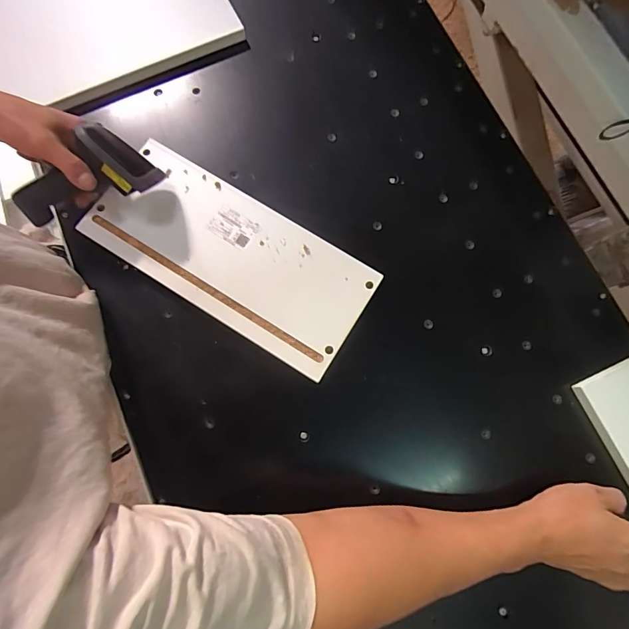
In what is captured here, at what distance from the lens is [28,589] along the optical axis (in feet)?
0.634

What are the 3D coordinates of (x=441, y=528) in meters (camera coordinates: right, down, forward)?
(0.115, 0.194, 0.361)

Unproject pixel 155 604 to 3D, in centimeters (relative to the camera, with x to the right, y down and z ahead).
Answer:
(-8.8, 16.2, 22.2)

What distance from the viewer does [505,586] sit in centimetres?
42.5

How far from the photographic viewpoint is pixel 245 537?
27.8 centimetres

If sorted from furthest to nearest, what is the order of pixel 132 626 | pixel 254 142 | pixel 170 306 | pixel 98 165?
1. pixel 254 142
2. pixel 170 306
3. pixel 98 165
4. pixel 132 626

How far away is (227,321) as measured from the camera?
0.464m

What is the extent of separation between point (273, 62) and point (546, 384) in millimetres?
562

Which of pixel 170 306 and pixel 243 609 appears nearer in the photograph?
pixel 243 609

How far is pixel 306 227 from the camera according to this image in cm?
49.3

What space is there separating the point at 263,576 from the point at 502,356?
1.177 feet

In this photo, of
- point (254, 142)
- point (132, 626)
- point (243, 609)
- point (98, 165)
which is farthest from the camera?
point (254, 142)

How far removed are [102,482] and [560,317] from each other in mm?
505

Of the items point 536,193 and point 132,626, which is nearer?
point 132,626

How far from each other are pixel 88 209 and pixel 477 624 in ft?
2.124

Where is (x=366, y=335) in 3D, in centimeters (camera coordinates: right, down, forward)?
(6.3, 2.5, 48.0)

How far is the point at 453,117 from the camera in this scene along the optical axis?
55.1cm

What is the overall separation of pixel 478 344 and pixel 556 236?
7.17 inches

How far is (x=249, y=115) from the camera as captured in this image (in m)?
0.556

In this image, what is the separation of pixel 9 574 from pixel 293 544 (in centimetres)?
18.3

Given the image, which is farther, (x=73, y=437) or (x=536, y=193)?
(x=536, y=193)

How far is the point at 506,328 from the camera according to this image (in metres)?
0.487

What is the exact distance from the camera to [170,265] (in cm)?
47.9
